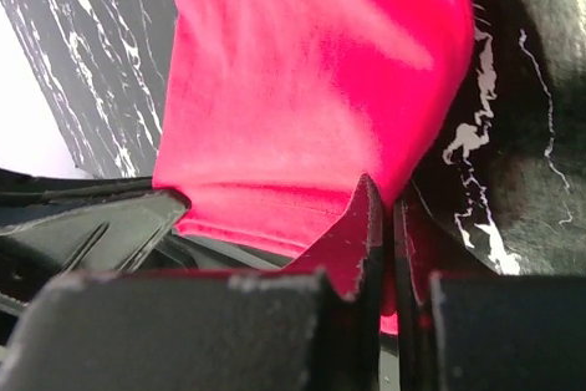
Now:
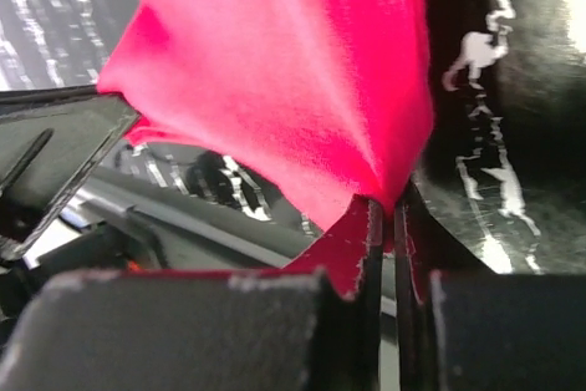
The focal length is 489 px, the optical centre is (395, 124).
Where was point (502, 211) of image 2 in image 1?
[489, 257]
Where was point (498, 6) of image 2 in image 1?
[482, 108]
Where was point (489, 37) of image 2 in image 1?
[476, 129]
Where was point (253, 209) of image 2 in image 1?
hidden
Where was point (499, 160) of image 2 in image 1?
[486, 218]
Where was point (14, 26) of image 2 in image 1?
[67, 67]
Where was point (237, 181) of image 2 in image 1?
hidden
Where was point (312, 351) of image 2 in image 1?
on the gripper
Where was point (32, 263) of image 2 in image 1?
hidden
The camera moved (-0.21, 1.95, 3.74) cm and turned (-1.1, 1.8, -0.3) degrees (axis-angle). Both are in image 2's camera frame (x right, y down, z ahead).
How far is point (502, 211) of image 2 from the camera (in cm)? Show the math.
Match in image 1: (489, 257)
Lens distortion: small
With the camera's turn undone = (489, 257) rotated by (1.1, -1.8, 0.3) degrees = (472, 247)
Parallax in y = 247 - 211 = 36 px
Pixels from centre = 247 - 124 = 123 px
Depth = (focal length * move down - pixels from centre * move ahead) / parallax = (489 * 1.95 - 123 * 3.74) / 36 = (953.55 - 460.02) / 36 = 493.53 / 36 = 13.7 cm
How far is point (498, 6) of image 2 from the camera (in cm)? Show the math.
Match in image 1: (482, 108)
Lens distortion: small
With the camera's turn undone = (482, 108) rotated by (1.1, -1.8, 0.3) degrees = (466, 99)
Parallax in y = 99 - 6 = 93 px
Pixels from centre = 99 - 124 = -25 px
Depth = (focal length * move down - pixels from centre * move ahead) / parallax = (489 * 1.95 - (-25) * 3.74) / 93 = (953.55 - (-93.5)) / 93 = 1047.05 / 93 = 11.3 cm
